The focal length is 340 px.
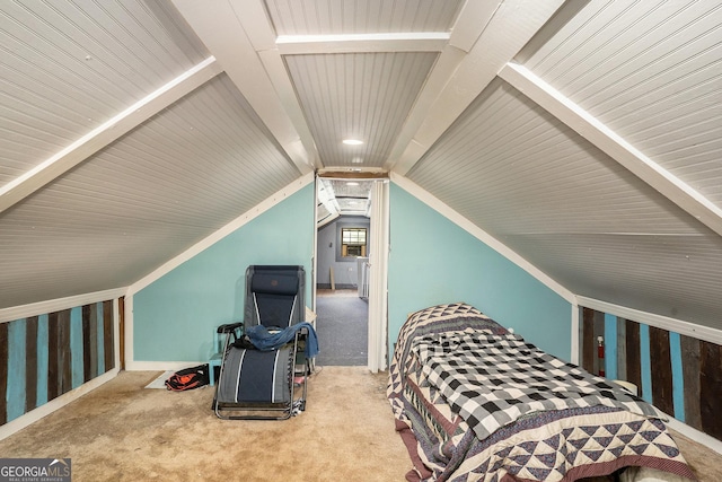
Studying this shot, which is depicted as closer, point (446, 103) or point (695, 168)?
point (695, 168)

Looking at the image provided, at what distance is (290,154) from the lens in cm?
275

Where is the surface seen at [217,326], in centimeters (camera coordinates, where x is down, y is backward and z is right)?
(91, -363, -152)

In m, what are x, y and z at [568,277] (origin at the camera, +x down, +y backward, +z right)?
(0.35, -3.29, 1.99)

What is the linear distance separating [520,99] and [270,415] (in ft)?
8.87

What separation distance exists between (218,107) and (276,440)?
2115 millimetres

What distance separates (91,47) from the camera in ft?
3.46

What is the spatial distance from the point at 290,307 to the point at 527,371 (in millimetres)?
2075

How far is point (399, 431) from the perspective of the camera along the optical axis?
2.47m

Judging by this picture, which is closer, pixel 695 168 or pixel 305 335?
pixel 695 168

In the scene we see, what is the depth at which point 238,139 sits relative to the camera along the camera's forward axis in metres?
2.14

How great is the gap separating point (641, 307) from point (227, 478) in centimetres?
324

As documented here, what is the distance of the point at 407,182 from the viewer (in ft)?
12.2

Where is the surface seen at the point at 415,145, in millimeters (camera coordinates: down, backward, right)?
(-724, -2586, 413)

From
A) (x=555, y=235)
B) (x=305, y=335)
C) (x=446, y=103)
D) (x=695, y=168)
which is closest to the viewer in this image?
(x=695, y=168)

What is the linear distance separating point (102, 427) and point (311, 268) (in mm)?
2149

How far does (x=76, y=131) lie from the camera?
1317 millimetres

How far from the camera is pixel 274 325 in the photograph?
3.28 m

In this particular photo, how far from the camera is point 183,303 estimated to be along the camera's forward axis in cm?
361

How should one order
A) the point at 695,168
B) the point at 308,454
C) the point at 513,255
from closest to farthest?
the point at 695,168
the point at 308,454
the point at 513,255

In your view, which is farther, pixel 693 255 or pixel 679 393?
pixel 679 393

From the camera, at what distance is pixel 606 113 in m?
1.31

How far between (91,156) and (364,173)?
2.60 meters
